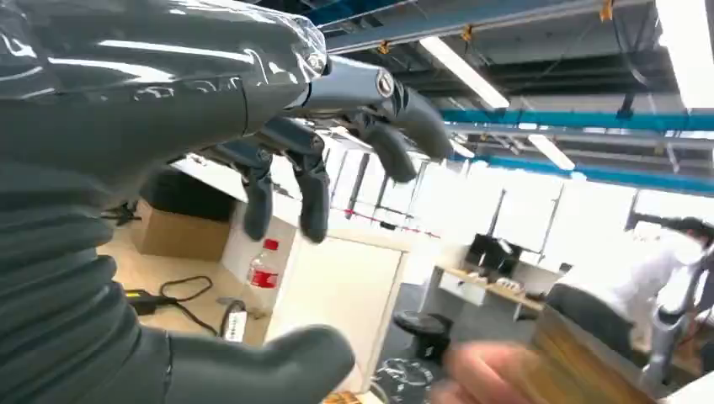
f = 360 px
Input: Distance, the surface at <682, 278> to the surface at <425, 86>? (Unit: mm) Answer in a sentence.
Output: As the crow flies, the surface at <682, 278> to the surface at <425, 86> is 3456 mm.
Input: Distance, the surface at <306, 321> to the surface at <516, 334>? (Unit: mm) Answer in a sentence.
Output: As the crow flies, the surface at <306, 321> to the surface at <516, 334> is 2213 mm.
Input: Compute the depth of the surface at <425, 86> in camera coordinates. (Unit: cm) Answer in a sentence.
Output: In this image, the depth of the surface at <425, 86> is roughly 436.2 cm.
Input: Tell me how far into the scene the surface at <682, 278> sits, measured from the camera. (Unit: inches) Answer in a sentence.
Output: Relative to the camera, the surface at <682, 278> sits at a depth of 55.4 in.
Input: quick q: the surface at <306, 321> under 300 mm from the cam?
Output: no
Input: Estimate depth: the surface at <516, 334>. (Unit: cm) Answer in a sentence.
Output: The z-distance from the camera to the surface at <516, 334> is 229.7 cm.
